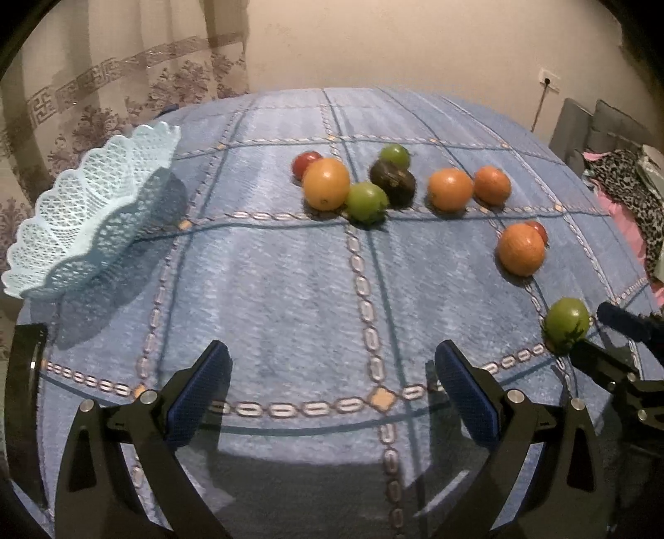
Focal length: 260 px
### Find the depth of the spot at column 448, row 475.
Roughly 82 millimetres

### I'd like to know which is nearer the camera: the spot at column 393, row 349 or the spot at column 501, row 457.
The spot at column 501, row 457

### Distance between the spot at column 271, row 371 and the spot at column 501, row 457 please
Roughly 104 millimetres

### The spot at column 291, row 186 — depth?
Roughly 202 millimetres

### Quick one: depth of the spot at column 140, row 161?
Roughly 198 millimetres

